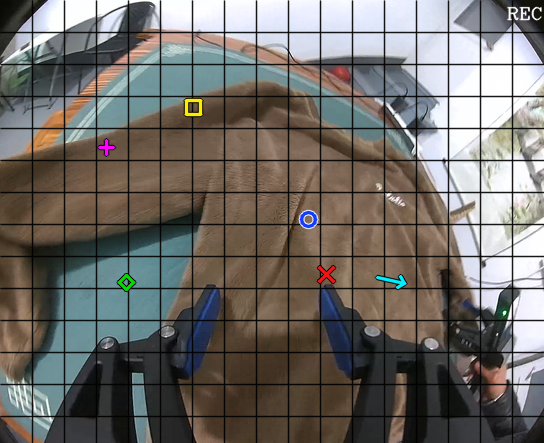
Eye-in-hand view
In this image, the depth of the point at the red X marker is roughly 18.0 cm.
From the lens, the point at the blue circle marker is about 20.2 cm away.
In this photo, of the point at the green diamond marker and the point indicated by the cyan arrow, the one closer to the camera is the point at the green diamond marker.
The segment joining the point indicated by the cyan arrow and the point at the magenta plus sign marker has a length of 37.5 cm.
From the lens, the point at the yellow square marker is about 19.9 cm away.
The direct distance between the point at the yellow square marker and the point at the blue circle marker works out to 17.1 cm.
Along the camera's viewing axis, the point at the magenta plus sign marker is 15.2 cm out.
